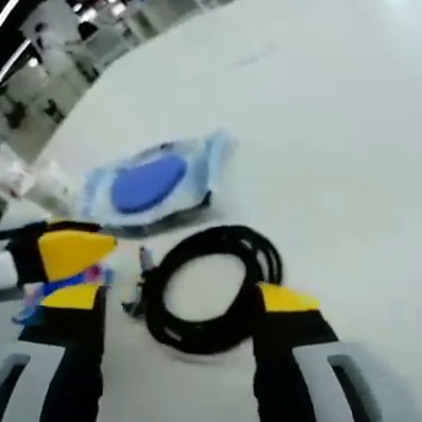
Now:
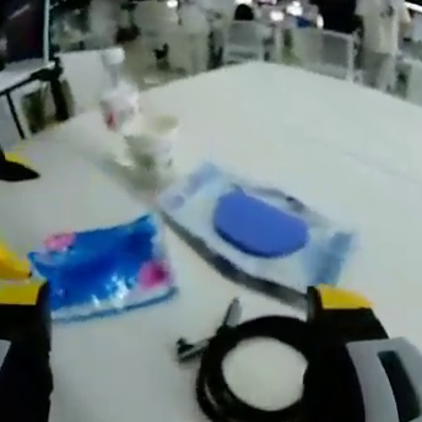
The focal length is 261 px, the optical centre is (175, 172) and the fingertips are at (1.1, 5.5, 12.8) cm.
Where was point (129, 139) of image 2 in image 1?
[27, 195]
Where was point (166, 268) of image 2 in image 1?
[97, 262]
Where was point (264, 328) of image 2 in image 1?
[176, 255]
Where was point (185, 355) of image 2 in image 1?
[133, 311]
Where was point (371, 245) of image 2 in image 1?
[245, 133]
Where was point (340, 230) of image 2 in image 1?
[209, 138]
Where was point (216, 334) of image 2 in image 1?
[143, 281]
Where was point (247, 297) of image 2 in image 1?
[155, 241]
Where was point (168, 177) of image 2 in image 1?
[72, 199]
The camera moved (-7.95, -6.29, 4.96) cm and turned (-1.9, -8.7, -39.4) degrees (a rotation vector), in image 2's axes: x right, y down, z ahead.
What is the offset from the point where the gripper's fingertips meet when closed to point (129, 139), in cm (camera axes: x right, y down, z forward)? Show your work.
In image 1: (27, 195)
Lens distortion: too large to triangulate
Estimated depth ≈ 31.3 cm
Right of the camera ≈ -5.6 cm
Down from the camera ≈ -4.1 cm
From the fingertips = (right, down, depth) − fingertips = (-5.6, -4.1, 31.3) − (1.1, 5.5, 12.8) = (-6.7, -9.6, 18.5) cm
Between the fingers? no
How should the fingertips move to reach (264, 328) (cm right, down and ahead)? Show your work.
In image 1: (176, 255)
Lens distortion: too large to triangulate
Estimated depth ≈ 16.9 cm
Right of the camera ≈ 7.0 cm
Down from the camera ≈ 12.2 cm
From the fingertips = (right, down, depth) − fingertips = (7.0, 12.2, 16.9) − (1.1, 5.5, 12.8) = (5.9, 6.7, 4.1) cm
Between the fingers? no
